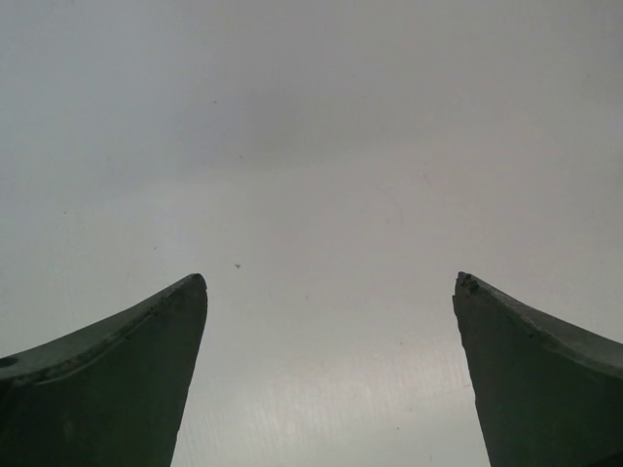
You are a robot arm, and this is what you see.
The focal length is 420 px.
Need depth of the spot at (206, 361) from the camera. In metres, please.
0.312 m or so.
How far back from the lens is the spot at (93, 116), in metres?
0.307 m or so.
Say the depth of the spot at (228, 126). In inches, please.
12.3 in.
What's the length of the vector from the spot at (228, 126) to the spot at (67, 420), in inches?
I get 10.3 in.
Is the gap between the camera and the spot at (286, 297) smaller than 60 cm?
Yes
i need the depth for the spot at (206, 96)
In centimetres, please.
About 31.0 cm from the camera.
